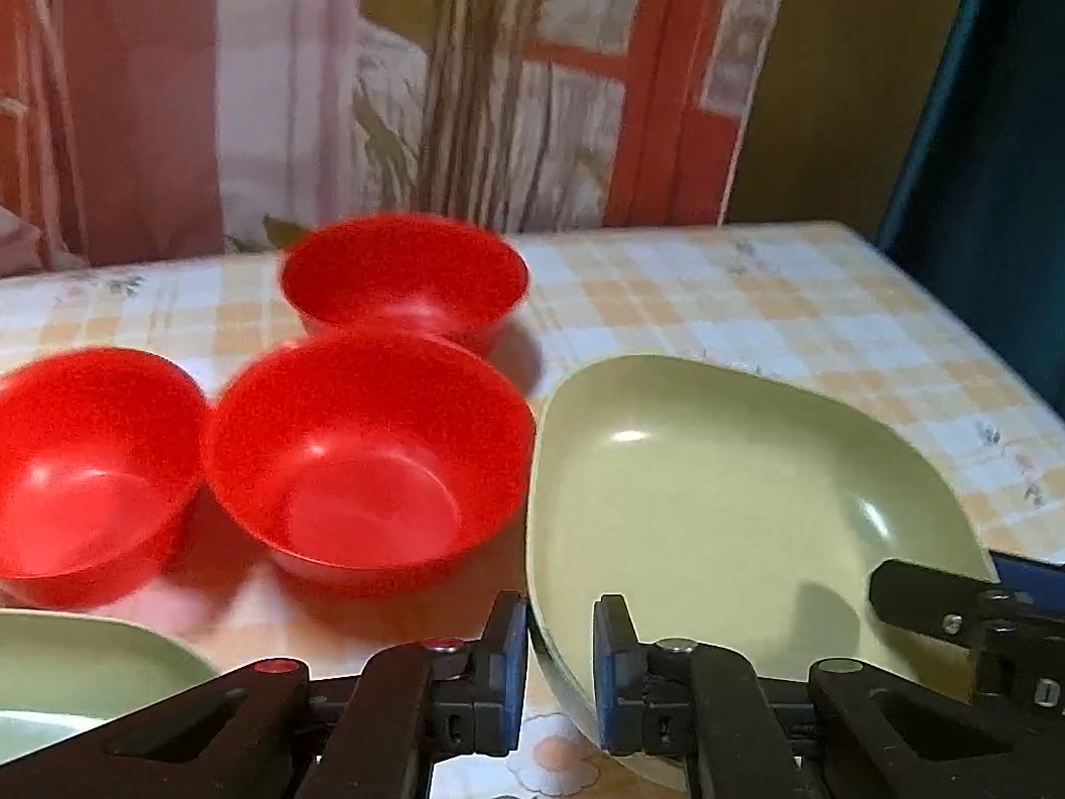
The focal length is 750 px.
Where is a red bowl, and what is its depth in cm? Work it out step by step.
Position in the image: (370, 453)
Edges: (271, 350), (471, 550)
Apparent span = sqrt((471 - 271)**2 + (550 - 350)**2) = 283 px
True span ~ 10.9 cm
Depth = focal length * true span / apparent span = 750 * 10.9 / 283 = 28.9 cm
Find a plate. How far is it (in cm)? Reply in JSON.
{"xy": [734, 503], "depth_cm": 22.3}
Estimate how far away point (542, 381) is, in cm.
37.5
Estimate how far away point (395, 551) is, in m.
0.276
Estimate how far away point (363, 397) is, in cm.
30.1
